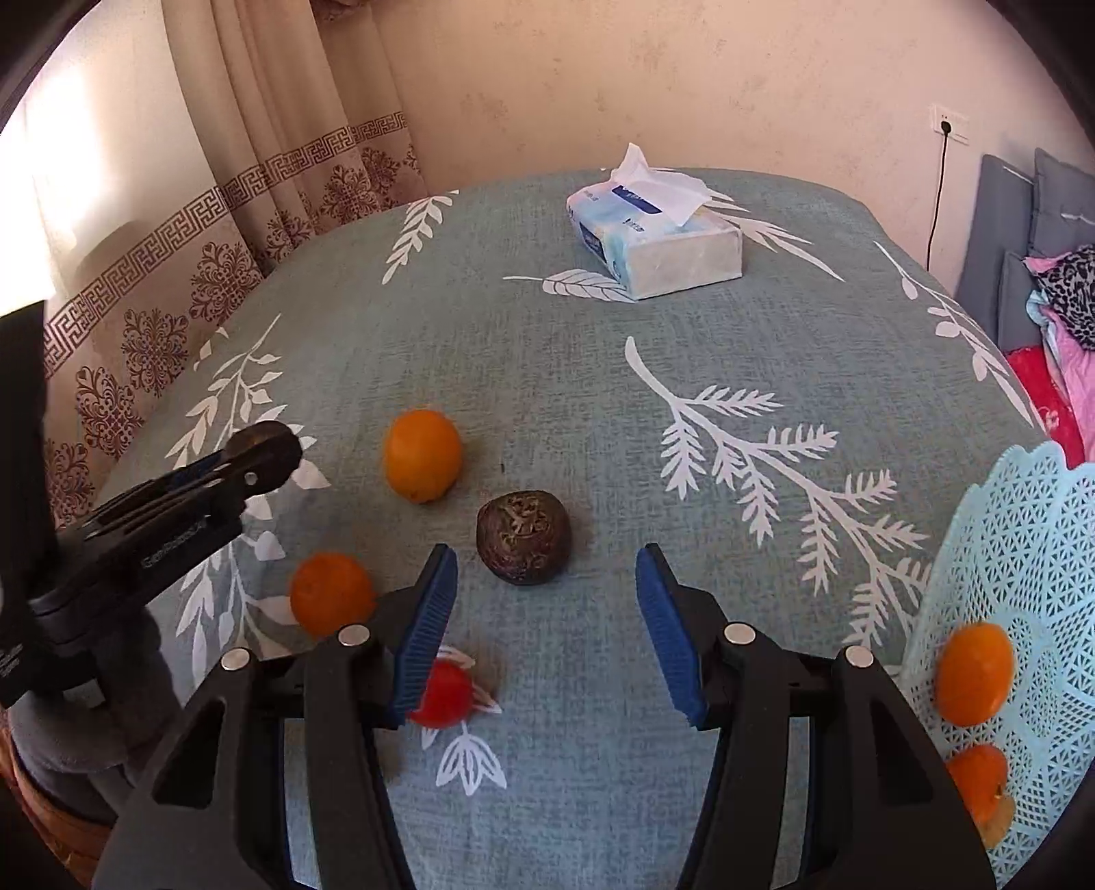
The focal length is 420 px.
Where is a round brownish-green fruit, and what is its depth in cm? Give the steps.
Position in the image: (522, 532)
Edge pixels: (476, 537), (571, 537)
Size in the image = 571 - 476 = 95 px
Real size ~ 3.7 cm
Distance = focal length * real size / size in the image = 420 * 3.7 / 95 = 16.4 cm
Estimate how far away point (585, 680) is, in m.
0.136
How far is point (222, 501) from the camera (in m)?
0.118
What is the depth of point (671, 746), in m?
0.114
